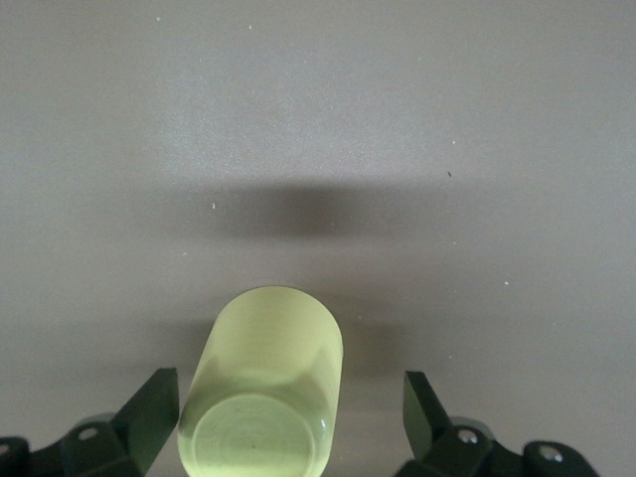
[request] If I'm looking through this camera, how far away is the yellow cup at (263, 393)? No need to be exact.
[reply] Its depth is about 13 centimetres.
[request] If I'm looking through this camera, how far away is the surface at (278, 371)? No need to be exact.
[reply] Its depth is about 14 centimetres.
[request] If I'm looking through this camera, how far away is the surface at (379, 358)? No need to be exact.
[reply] Its depth is about 22 centimetres.
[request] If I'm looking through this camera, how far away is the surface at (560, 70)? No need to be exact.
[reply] Its depth is about 19 centimetres.
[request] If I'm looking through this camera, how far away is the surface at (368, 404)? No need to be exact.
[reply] Its depth is about 22 centimetres.
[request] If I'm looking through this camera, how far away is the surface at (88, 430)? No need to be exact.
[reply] Its depth is about 11 centimetres.
